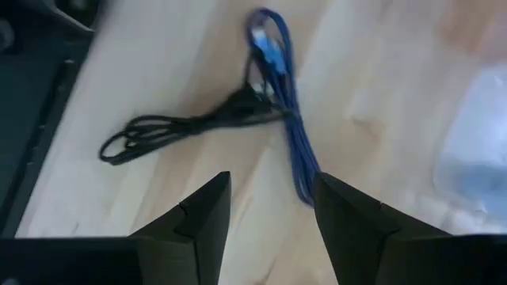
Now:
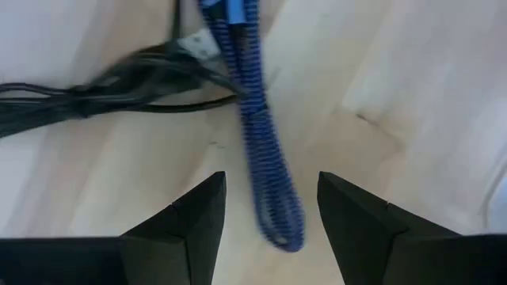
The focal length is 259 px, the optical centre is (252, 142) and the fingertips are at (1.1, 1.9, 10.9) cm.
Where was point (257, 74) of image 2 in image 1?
[294, 102]
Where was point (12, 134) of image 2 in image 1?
[156, 149]
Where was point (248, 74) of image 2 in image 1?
[292, 102]
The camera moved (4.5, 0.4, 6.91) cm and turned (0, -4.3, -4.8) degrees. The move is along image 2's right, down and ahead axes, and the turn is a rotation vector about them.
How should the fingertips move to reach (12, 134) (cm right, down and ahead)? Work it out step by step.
Match in image 1: (156, 149)
Lens distortion: small
Without the rotation = (156, 149) rotated by (0, 4.3, 4.8) degrees = (177, 142)
Disparity in x = 177 − 12 = 165 px
Pixels from centre = 177 − 252 = -75 px
Depth = (focal length × move right − pixels from centre × move ahead) ÷ disparity = (259 × 4.5 − (-75) × 6.91) ÷ 165 = (1165.5 − (-518.25)) ÷ 165 = 1683.75 ÷ 165 = 10.2 cm
Right of the camera = (x − centre x) × depth ÷ focal length = (12 − 252) × 10.2 ÷ 259 = -9.5 cm
Down from the camera = (y − centre y) × depth ÷ focal length = (134 − 142) × 10.2 ÷ 259 = -0.3 cm
From the fingertips = (right, down, depth) − fingertips = (-9.5, -0.3, 10.2) − (1.1, 1.9, 10.9) = (-10.6, -2.2, -0.7) cm
Between the fingers? no
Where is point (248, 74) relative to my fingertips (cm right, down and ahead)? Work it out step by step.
Match in image 1: (292, 102)
Lens distortion: small
Without the rotation = (292, 102) rotated by (0, 4.3, 4.8) degrees = (315, 106)
Disparity in x = 315 − 248 = 67 px
Pixels from centre = 315 − 252 = 63 px
Depth = (focal length × move right − pixels from centre × move ahead) ÷ disparity = (259 × 4.5 − 63 × 6.91) ÷ 67 = (1165.5 − 435.33) ÷ 67 = 730.17 ÷ 67 = 10.9 cm
Right of the camera = (x − centre x) × depth ÷ focal length = (248 − 252) × 10.9 ÷ 259 = -0.2 cm
Down from the camera = (y − centre y) × depth ÷ focal length = (74 − 142) × 10.9 ÷ 259 = -2.9 cm
From the fingertips = (right, down, depth) − fingertips = (-0.2, -2.9, 10.9) − (1.1, 1.9, 10.9) = (-1.3, -4.8, 0.0) cm
Between the fingers? no
